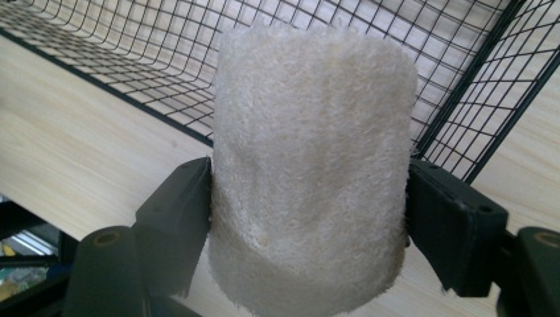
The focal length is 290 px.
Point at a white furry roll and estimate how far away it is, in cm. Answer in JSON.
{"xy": [316, 86], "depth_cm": 6.6}
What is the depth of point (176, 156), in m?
0.250
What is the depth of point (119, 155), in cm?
26.5
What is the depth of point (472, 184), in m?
0.198
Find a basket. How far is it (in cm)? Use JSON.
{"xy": [136, 45], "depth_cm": 23.8}
